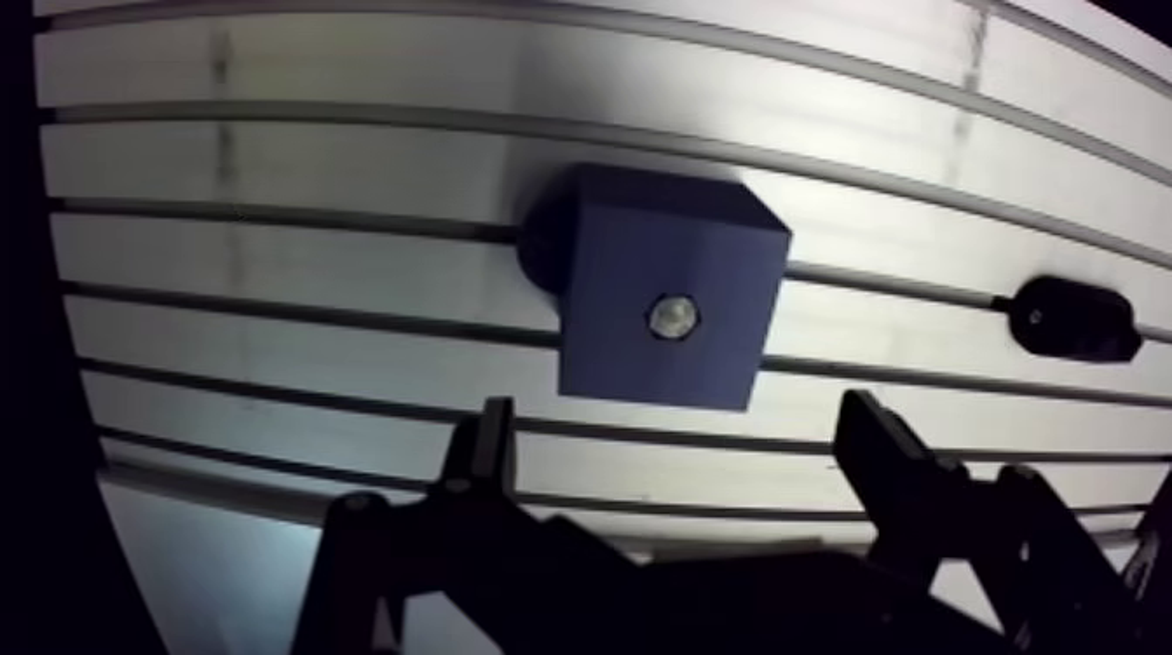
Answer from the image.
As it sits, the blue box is 2.8 inches tall.
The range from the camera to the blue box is 9.1 inches.
